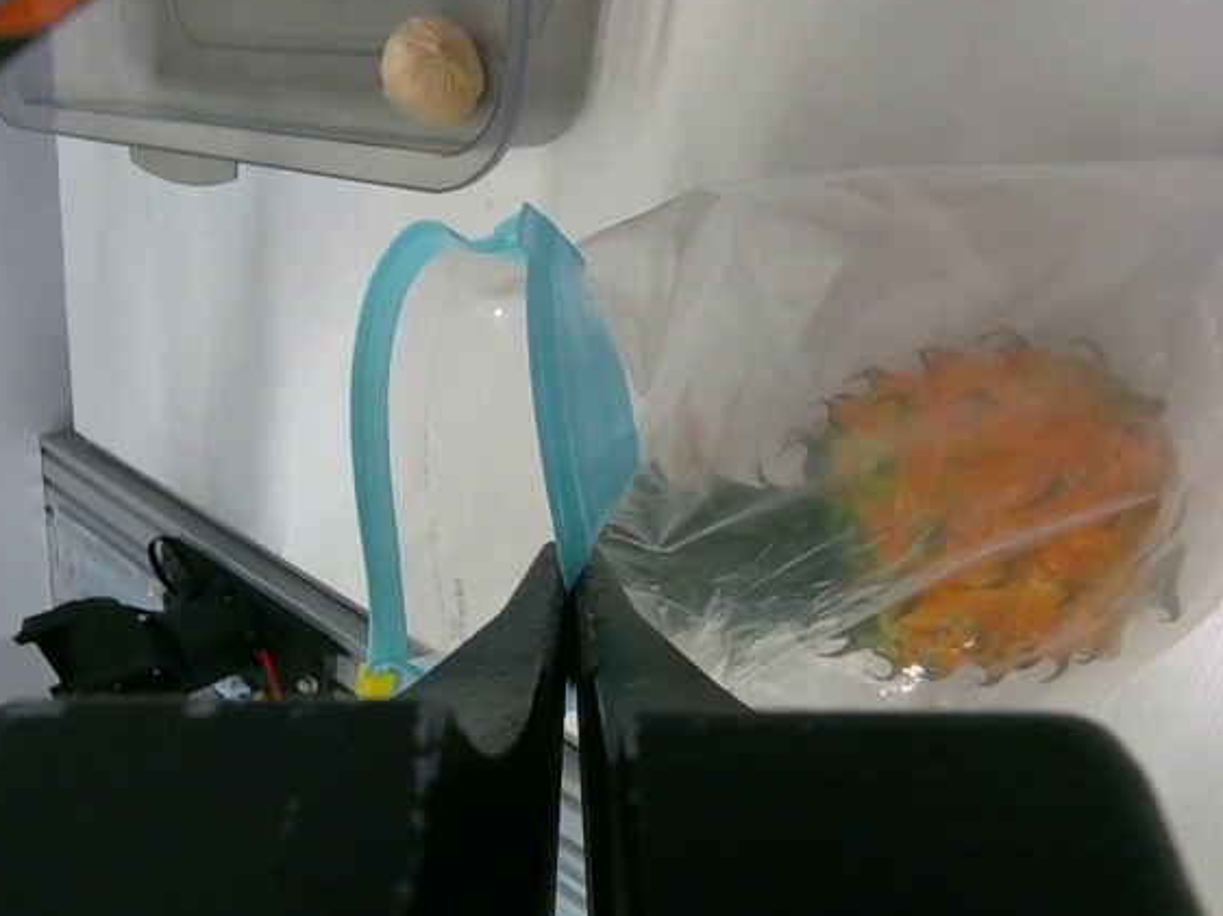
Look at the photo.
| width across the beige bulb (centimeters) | 4.9 |
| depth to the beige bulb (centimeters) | 38.8 |
